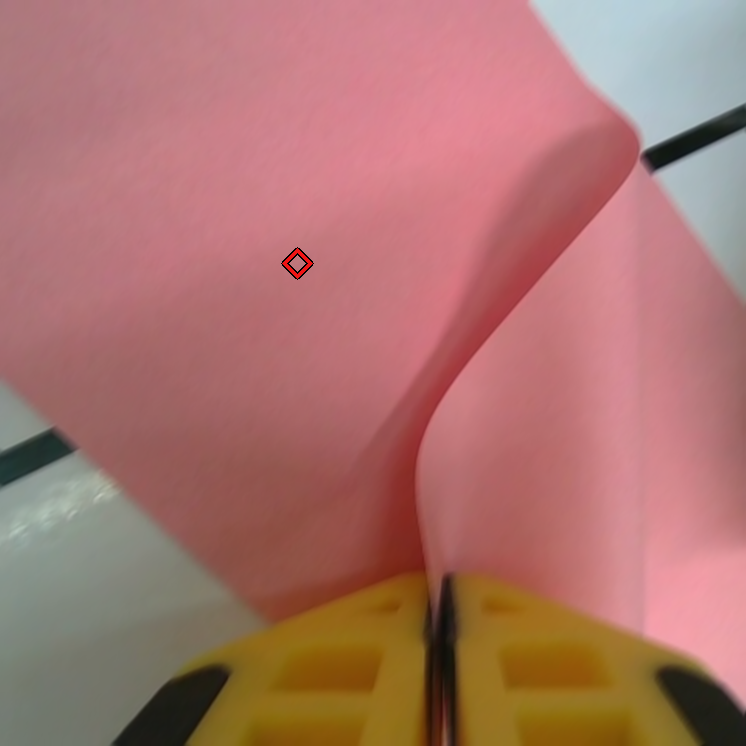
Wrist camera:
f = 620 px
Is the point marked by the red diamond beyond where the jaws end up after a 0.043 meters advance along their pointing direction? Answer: No
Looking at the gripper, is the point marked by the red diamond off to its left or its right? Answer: Left
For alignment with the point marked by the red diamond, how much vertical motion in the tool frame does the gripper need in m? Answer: 0.048 meters up
